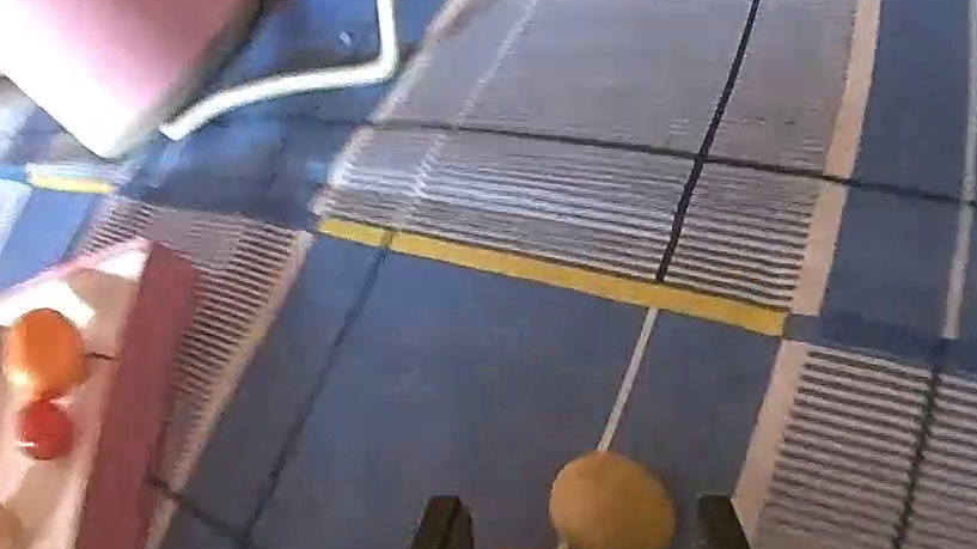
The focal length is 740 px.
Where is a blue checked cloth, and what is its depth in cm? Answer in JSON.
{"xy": [816, 194], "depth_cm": 19.2}
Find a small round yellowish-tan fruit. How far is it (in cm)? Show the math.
Pixel: (609, 507)
Edges: (554, 482), (671, 540)
Apparent size = sqrt((671 - 554)**2 + (540 - 482)**2) = 131 px
Real size ~ 2.9 cm
Distance from the camera = focal length * real size / apparent size = 740 * 2.9 / 131 = 16.4 cm
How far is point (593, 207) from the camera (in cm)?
21.3
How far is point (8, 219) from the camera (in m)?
0.395
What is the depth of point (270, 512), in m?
0.199
